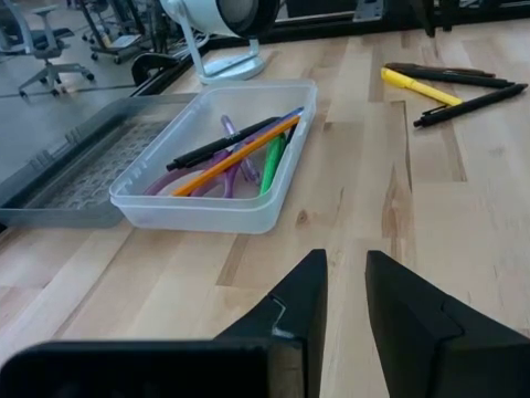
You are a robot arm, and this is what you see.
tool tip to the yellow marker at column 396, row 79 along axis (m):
0.37
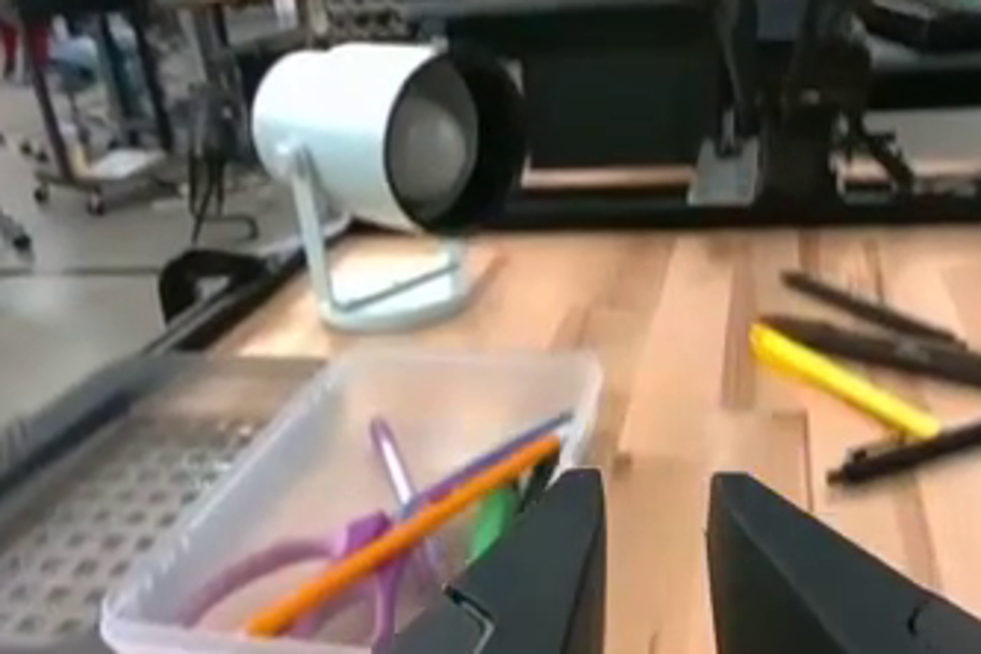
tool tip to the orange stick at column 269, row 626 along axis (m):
0.16
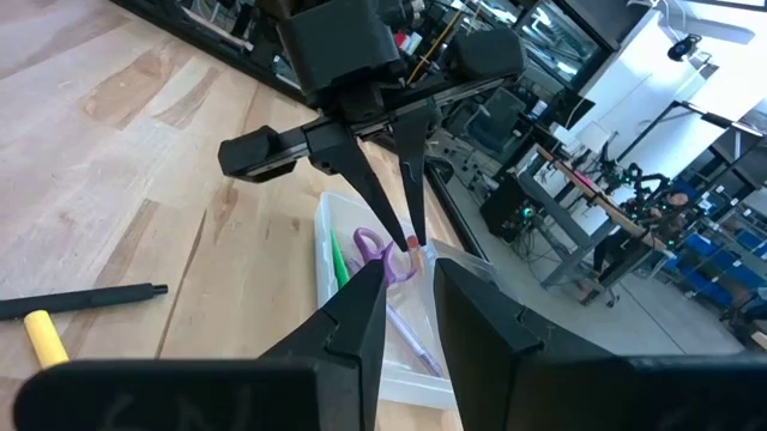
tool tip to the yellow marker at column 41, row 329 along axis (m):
0.06
